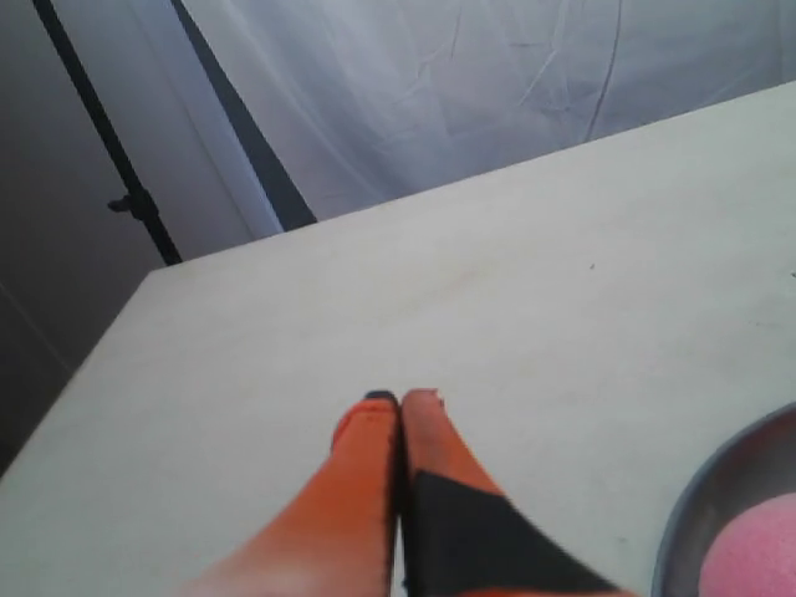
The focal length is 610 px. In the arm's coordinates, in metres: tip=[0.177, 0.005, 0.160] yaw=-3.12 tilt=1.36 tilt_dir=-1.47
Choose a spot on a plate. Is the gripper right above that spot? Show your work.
Plate: at (693, 524)
Where the gripper would land: below the picture
Error right in the picture ≈ 0.076 m
Error up in the picture ≈ 0.077 m
Picture right, in the arm's axes = (cos(yaw), sin(yaw)) = (cos(-3.12), sin(-3.12)) = (-1.000, -0.022)
Picture up, in the arm's axes = (-sin(yaw), cos(yaw)) = (0.022, -1.000)
Move = error right · picture right + error up · picture up = 0.076 · (-1.000, -0.022) + 0.077 · (0.022, -1.000) = (-0.074, -0.079) m
Goal = tip + move = (0.177, 0.005) + (-0.074, -0.079) = (0.103, -0.074) m
Length of the move = √((-0.074)² + (-0.079)²) = 0.108 m
Lined up (within 0.02 m)? 0.108 ≥ 0.02, so no
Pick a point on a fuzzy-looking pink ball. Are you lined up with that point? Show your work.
Fuzzy-looking pink ball: at (761, 564)
Where the gripper would land: below the picture
Error right in the picture ≈ 0.087 m
Error up in the picture ≈ 0.042 m
Picture right, in the arm's axes = (cos(yaw), sin(yaw)) = (cos(-3.12), sin(-3.12)) = (-1.000, -0.022)
Picture up, in the arm's axes = (-sin(yaw), cos(yaw)) = (0.022, -1.000)
Move = error right · picture right + error up · picture up = 0.087 · (-1.000, -0.022) + 0.042 · (0.022, -1.000) = (-0.086, -0.044) m
Goal = tip + move = (0.177, 0.005) + (-0.086, -0.044) = (0.091, -0.039) m
Length of the move = √((-0.086)² + (-0.044)²) = 0.097 m
Lined up (within 0.02 m)? 0.097 ≥ 0.02, so no
